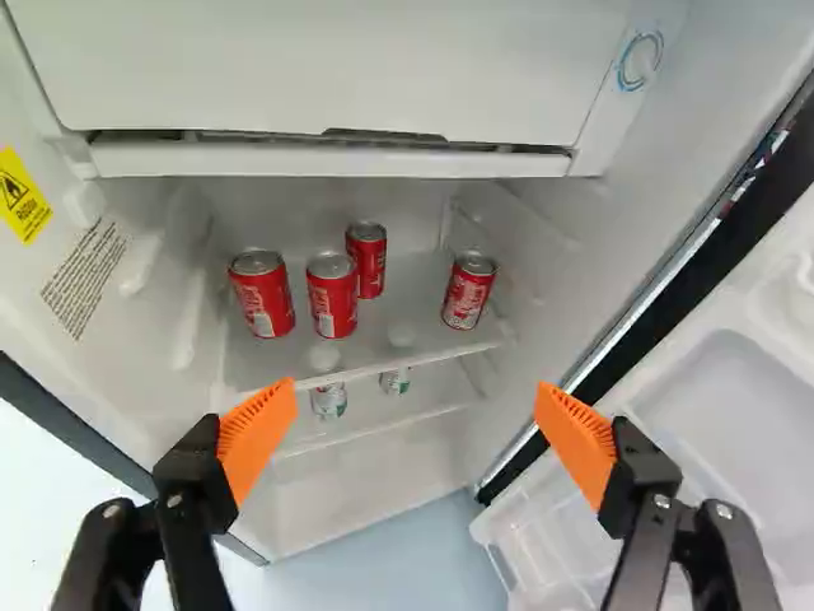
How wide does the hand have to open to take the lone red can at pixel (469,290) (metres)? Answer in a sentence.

The true width of the lone red can at pixel (469,290) is 0.053 metres.

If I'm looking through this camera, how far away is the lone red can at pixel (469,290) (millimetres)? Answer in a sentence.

From where the picture was taken, the lone red can at pixel (469,290) is about 391 millimetres away.

